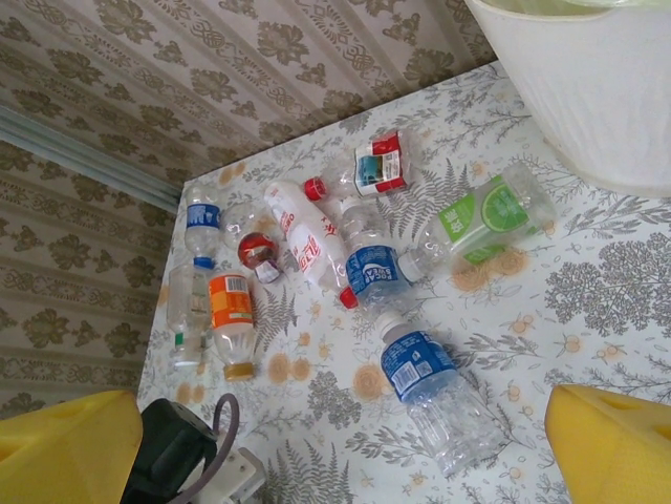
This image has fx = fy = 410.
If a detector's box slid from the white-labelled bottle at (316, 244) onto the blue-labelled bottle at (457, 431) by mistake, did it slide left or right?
Right.
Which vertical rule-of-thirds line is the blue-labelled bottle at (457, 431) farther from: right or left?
Left.
